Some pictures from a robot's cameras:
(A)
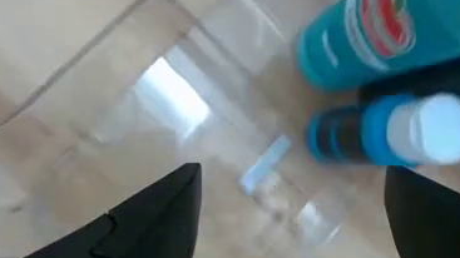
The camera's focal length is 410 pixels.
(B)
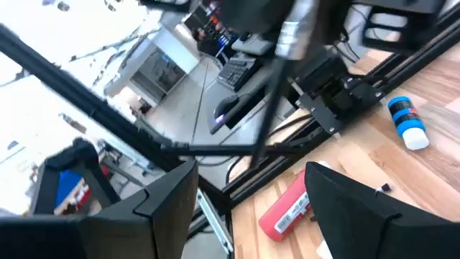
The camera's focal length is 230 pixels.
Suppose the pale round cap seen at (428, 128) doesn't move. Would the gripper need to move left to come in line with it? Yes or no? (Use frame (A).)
No.

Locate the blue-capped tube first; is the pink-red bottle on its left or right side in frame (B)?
Left.

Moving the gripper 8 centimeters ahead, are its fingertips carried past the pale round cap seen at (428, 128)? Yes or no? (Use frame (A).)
Yes.

